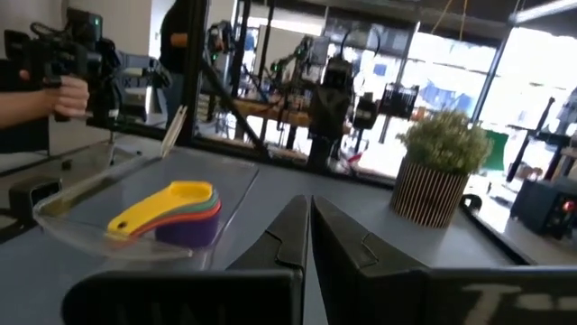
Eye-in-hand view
Judging by eye, pixel 544,140 is 3.40 meters from the camera.
The depth of pixel 528,29 is 3.63 meters.
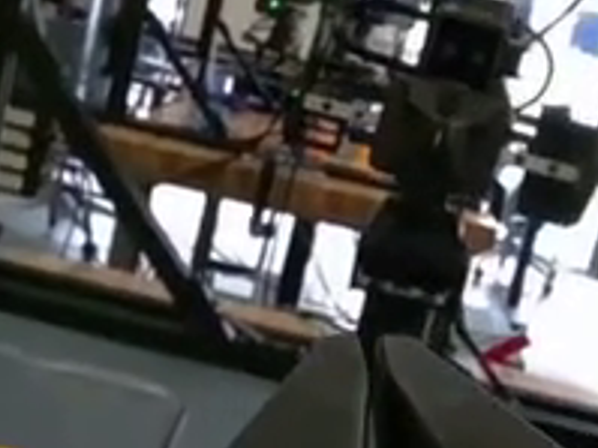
Judging by eye, pixel 13,175 is 0.79 meters from the camera.
The depth of pixel 491,341 is 0.82 meters.
